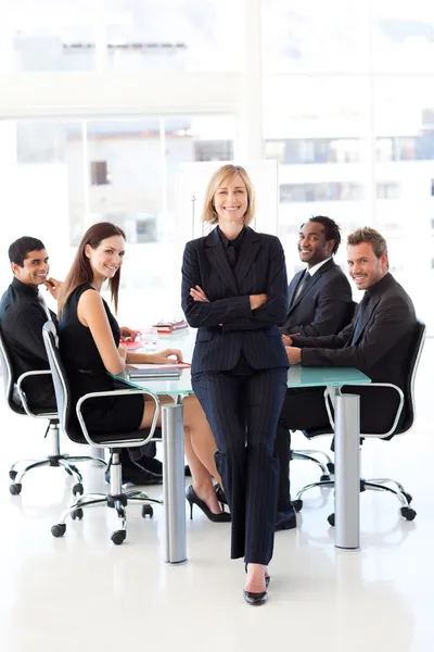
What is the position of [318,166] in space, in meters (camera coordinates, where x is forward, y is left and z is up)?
(10.38, -1.04, 1.63)

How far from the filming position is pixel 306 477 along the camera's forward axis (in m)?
5.73

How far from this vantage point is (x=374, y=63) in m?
10.1

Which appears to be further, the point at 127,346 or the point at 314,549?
the point at 127,346

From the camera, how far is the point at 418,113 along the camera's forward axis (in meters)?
10.3

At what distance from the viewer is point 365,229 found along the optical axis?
488 centimetres

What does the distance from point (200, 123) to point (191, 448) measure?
5.73m

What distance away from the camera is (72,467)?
5508mm

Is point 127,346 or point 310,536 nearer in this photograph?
point 310,536

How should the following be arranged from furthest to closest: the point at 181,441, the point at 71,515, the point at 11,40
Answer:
1. the point at 11,40
2. the point at 71,515
3. the point at 181,441

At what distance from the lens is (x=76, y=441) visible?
4516 millimetres

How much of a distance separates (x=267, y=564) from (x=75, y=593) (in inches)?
30.1

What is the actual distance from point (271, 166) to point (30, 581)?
541 cm

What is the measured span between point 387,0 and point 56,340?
6.91 meters

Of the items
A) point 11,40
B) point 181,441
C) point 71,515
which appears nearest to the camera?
point 181,441

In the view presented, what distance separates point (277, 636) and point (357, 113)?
7530mm

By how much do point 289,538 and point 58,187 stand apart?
611cm

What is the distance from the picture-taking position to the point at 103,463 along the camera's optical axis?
5.94 m

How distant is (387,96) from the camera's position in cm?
1020

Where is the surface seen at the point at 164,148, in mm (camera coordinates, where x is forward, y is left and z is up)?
(10039, 521, 1757)

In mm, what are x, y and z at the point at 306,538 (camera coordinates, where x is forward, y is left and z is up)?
(4590, -405, -960)

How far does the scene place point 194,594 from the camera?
154 inches

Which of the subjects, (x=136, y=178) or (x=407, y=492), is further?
(x=136, y=178)
